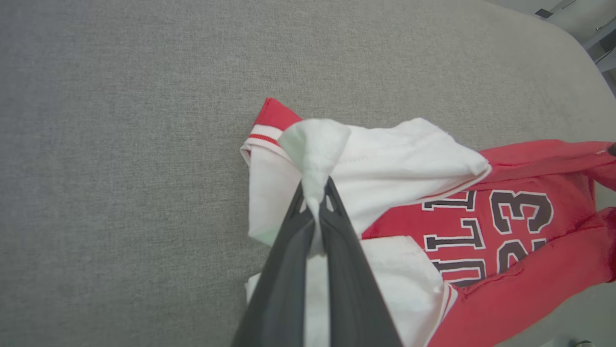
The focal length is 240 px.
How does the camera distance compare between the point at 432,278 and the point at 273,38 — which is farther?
the point at 273,38

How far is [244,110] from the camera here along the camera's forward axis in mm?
178

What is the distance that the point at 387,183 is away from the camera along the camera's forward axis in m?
0.14

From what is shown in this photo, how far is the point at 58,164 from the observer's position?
0.448 ft

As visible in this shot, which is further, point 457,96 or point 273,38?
point 457,96

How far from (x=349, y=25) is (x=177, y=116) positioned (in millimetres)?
189

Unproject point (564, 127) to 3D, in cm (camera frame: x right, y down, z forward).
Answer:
(35.1, -5.0, 30.4)

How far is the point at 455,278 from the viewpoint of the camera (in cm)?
18.9

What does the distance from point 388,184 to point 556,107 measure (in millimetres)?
357

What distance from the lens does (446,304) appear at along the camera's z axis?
171 millimetres

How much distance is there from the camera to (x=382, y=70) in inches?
9.05

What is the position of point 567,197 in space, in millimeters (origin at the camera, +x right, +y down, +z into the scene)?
(296, 38, 253)

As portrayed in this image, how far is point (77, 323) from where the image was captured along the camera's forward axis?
0.12m

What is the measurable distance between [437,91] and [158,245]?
278mm

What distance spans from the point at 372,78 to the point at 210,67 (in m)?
0.14

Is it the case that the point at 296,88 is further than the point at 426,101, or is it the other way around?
the point at 426,101

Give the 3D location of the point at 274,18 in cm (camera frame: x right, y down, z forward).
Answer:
(-3.1, -13.6, 21.5)

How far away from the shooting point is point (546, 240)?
0.23m

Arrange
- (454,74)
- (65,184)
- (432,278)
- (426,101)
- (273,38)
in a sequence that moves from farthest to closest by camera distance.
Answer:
(454,74)
(426,101)
(273,38)
(432,278)
(65,184)

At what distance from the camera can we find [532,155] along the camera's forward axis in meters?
0.23

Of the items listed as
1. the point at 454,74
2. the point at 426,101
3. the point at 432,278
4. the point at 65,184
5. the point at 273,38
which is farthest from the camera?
the point at 454,74

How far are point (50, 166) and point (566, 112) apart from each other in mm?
565

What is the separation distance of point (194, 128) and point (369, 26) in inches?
8.18
